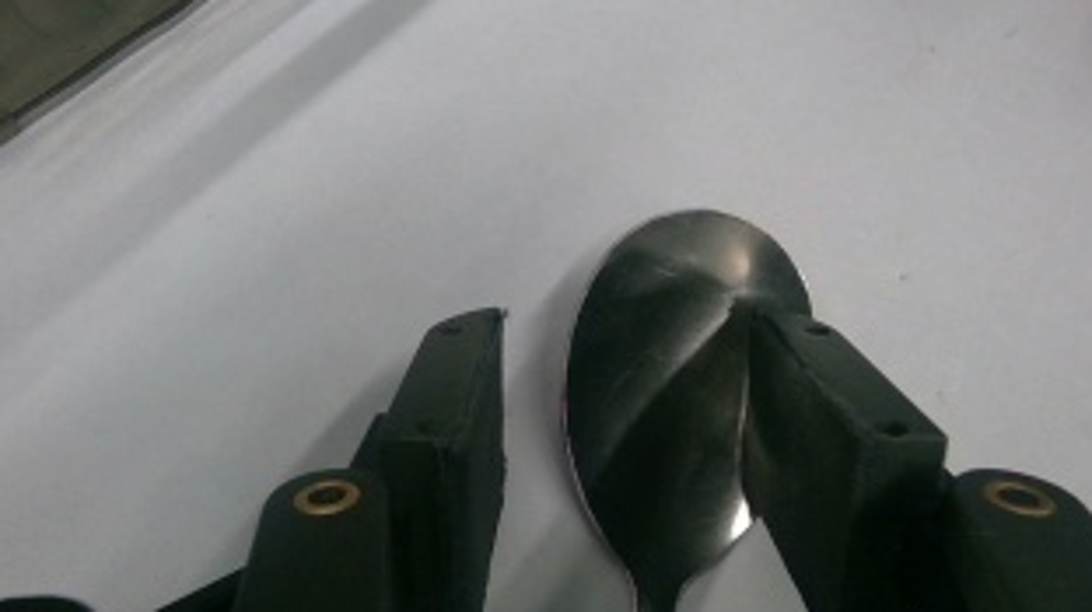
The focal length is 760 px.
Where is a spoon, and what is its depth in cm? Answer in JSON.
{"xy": [698, 267], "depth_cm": 10.5}
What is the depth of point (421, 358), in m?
0.09
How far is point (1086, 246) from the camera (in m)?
0.14
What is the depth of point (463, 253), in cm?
12.5
